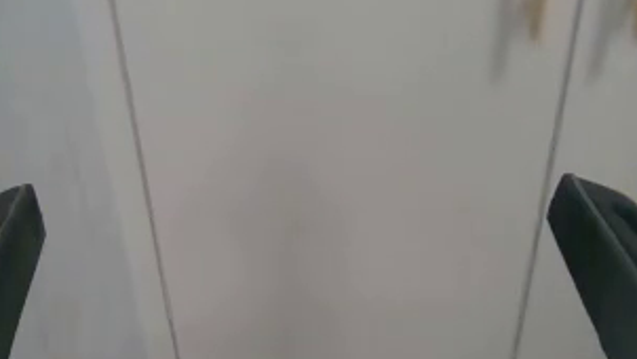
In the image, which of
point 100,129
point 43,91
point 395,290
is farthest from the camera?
point 395,290

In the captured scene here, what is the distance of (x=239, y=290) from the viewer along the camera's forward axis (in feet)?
2.415

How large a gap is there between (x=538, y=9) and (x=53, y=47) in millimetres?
396

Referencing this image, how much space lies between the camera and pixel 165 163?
65.7 cm

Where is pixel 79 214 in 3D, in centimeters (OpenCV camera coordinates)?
(-21.8, 3.1, 59.6)

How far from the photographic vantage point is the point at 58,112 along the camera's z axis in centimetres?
55.8

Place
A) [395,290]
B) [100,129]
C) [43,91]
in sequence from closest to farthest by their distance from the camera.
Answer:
[43,91]
[100,129]
[395,290]

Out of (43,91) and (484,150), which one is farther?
(484,150)

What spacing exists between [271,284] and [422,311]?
0.169 metres

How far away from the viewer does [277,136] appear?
2.113 ft

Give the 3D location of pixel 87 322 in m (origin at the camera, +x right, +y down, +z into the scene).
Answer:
(-0.218, 0.133, 0.614)

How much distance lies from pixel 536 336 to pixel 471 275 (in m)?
0.120

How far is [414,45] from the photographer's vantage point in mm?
602

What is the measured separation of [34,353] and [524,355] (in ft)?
1.757

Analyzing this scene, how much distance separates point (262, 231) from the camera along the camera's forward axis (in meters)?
0.698

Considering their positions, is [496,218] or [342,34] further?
[496,218]

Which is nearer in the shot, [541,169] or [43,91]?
[43,91]

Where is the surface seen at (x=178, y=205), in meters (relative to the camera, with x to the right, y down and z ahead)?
(-0.145, 0.026, 0.682)

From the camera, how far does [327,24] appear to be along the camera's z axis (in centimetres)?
59.1

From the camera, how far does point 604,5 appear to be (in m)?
0.588

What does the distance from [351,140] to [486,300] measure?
0.245m

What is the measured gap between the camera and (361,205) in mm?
682

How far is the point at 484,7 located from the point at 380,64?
9.4 cm
